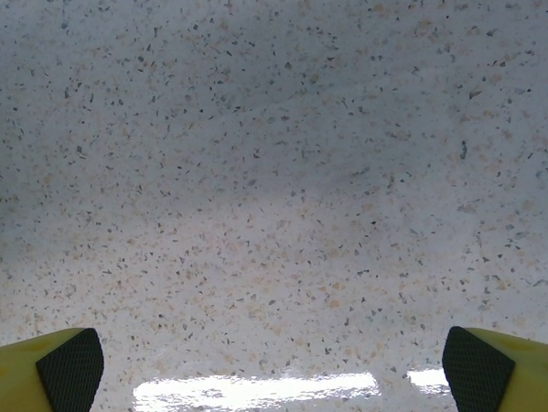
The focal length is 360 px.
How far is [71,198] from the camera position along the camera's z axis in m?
0.194

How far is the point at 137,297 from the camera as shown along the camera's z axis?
0.188 m

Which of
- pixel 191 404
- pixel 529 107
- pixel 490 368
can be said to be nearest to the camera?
pixel 490 368

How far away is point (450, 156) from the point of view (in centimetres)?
15.8

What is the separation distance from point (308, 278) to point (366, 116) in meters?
0.080

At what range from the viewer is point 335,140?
0.548 feet

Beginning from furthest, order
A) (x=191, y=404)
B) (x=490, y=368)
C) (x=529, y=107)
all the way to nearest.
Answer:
(x=191, y=404)
(x=529, y=107)
(x=490, y=368)

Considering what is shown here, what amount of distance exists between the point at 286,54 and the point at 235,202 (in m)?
0.075

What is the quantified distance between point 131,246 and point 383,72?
5.96 inches

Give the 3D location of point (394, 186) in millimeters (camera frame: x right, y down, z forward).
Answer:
(54, -9, 162)

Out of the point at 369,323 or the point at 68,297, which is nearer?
the point at 369,323

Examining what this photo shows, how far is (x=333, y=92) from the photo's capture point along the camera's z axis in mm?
167

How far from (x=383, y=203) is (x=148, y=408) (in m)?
0.163

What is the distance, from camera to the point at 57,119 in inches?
7.69

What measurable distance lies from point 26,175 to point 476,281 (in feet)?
0.783

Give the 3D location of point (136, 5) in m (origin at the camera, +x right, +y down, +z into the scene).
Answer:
(-0.071, -0.104, 0.185)

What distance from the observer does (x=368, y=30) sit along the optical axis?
0.164 meters

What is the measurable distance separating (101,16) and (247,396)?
21.2cm

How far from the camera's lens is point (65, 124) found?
0.194m

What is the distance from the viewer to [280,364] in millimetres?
174

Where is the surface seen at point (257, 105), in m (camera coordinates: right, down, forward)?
(-0.008, -0.048, 0.174)

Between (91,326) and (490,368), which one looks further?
(91,326)

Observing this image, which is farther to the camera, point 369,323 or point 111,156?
point 111,156
